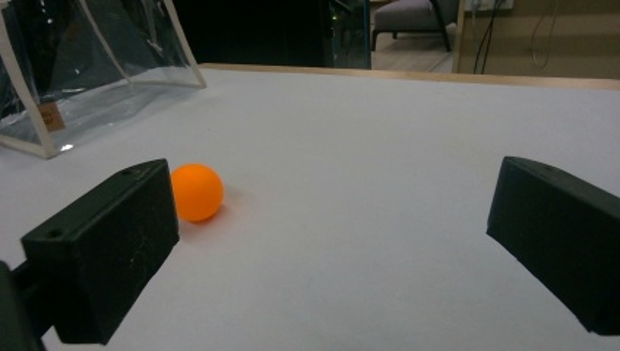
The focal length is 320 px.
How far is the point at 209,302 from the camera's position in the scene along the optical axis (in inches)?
6.67

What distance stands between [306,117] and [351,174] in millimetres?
133

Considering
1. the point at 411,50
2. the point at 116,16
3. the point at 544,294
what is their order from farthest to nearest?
the point at 411,50, the point at 116,16, the point at 544,294

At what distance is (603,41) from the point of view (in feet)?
3.816

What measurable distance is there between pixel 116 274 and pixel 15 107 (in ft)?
1.443

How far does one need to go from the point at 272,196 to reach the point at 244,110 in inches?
7.97

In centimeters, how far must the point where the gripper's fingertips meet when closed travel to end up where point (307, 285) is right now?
7.9

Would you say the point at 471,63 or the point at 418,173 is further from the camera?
the point at 471,63

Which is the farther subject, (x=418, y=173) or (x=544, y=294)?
(x=418, y=173)

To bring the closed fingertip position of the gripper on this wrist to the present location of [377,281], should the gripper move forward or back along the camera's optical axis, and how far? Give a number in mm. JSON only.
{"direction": "forward", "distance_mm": 54}

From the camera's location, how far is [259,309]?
0.162 meters

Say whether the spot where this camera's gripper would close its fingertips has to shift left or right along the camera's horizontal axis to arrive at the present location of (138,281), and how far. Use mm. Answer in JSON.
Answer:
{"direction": "left", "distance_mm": 47}

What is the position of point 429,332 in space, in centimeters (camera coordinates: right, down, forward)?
(5.3, 7.0, 14.0)

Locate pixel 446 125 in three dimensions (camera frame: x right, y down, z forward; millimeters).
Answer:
(132, -48, 304)

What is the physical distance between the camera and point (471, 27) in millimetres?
1348

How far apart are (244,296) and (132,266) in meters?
0.110

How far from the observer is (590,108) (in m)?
0.290

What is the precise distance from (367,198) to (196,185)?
11.8cm

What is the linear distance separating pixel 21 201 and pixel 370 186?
311 millimetres

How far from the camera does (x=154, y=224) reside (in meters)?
0.078

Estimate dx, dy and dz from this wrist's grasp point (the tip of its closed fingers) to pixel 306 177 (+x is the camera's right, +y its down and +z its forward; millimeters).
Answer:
(-11, -5, 146)

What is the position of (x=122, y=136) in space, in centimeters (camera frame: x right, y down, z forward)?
(-22.9, -4.7, 38.7)

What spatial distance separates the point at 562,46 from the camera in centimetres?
122.1

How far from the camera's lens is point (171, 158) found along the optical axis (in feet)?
1.046

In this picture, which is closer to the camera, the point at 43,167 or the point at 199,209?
the point at 199,209

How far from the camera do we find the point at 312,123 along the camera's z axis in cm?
34.9

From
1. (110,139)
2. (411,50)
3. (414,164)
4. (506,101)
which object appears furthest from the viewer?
(411,50)
